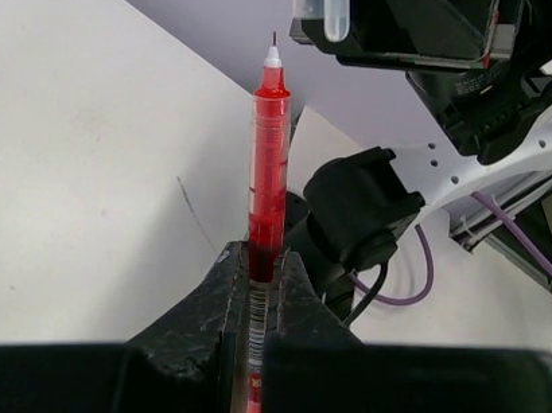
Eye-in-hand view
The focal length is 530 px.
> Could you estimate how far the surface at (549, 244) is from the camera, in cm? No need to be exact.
326 cm
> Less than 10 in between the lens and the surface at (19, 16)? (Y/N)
N
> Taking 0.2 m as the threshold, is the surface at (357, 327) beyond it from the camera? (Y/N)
Y
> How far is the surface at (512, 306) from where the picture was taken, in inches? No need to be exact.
30 in
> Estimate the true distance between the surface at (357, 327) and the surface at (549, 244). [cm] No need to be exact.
318 cm
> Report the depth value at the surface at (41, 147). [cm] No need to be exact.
44 cm
